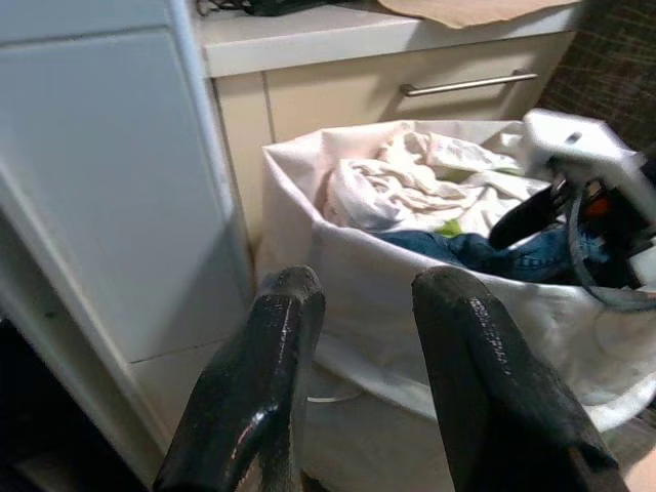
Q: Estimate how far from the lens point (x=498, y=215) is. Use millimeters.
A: 413 millimeters
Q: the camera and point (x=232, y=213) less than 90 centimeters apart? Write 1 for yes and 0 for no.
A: 1
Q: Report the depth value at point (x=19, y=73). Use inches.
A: 10 inches
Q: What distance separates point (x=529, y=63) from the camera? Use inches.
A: 25 inches
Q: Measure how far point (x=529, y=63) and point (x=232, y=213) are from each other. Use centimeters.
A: 52 centimeters
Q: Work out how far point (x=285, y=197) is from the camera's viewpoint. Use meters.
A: 0.32 meters
